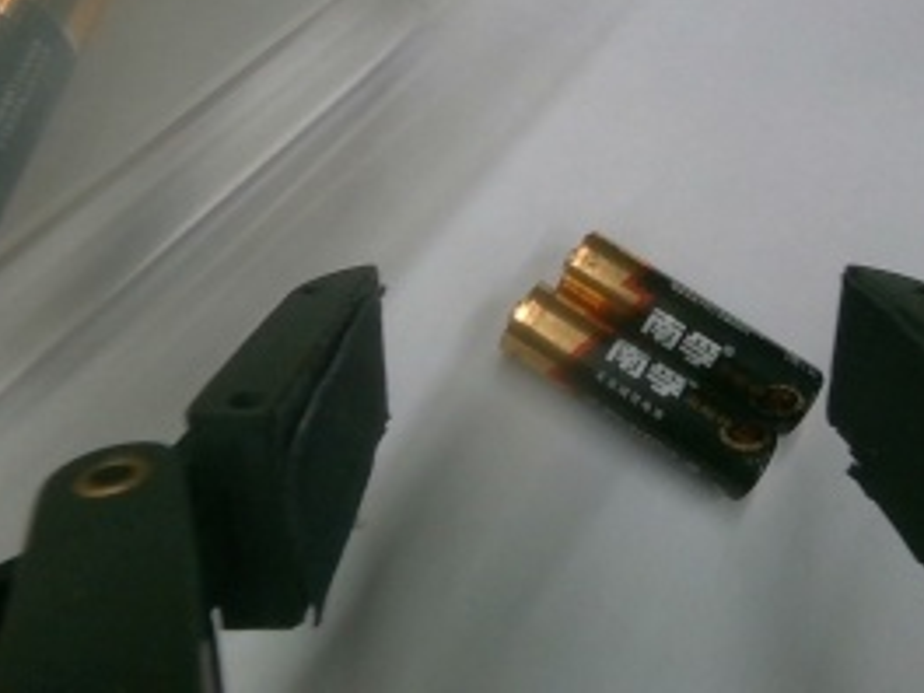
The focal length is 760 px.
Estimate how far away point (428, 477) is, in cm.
13.1
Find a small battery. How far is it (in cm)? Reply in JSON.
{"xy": [600, 362], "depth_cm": 13.1}
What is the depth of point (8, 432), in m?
0.122
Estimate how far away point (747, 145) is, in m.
0.175
